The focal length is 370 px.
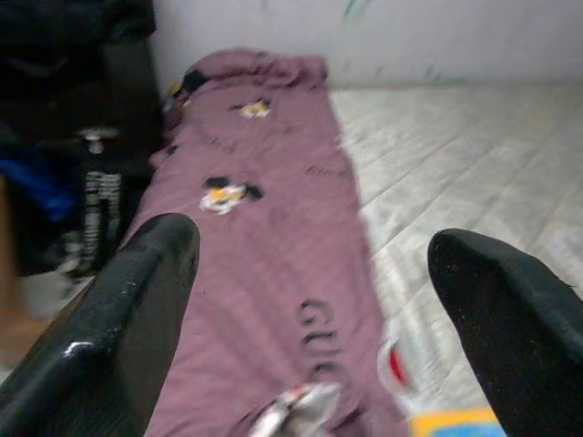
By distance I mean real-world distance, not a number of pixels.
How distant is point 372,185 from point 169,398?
0.566m

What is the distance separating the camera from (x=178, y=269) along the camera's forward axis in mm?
85

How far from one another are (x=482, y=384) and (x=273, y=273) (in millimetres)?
473

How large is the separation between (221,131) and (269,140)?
0.133 m

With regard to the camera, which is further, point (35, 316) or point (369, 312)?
point (35, 316)

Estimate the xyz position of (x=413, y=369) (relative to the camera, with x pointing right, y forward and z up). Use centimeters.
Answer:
(14.5, 44.6, -18.6)

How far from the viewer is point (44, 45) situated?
84.8 centimetres

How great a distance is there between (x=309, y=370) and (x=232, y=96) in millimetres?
946

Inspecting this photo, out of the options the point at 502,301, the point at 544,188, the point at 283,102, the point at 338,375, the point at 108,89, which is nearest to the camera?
the point at 502,301

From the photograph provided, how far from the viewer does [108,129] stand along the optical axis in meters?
1.019

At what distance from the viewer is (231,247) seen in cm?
60.1

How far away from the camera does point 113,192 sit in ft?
3.340

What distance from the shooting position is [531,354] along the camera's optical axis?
0.205 ft

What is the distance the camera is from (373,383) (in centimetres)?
40.0

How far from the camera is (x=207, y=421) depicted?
370 mm

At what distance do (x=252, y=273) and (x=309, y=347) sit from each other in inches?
5.94

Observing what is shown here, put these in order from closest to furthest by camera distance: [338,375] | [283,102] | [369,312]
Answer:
1. [338,375]
2. [369,312]
3. [283,102]

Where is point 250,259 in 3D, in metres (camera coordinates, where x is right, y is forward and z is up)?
(-0.066, 0.572, -0.067)

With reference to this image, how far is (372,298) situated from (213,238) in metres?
0.282

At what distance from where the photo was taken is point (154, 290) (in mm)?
69

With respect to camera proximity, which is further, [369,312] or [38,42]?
[38,42]

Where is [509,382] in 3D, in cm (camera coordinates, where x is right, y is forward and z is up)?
(4.0, 6.8, -3.1)

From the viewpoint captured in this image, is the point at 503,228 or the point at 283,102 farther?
the point at 283,102
